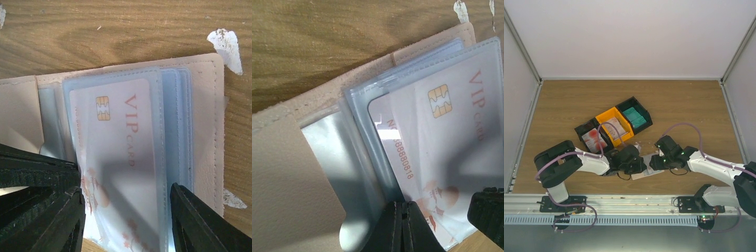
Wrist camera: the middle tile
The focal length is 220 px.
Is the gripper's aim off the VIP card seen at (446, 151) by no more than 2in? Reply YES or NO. YES.
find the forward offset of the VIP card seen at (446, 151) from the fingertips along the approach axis Roughly 0.010m ahead of the tips.
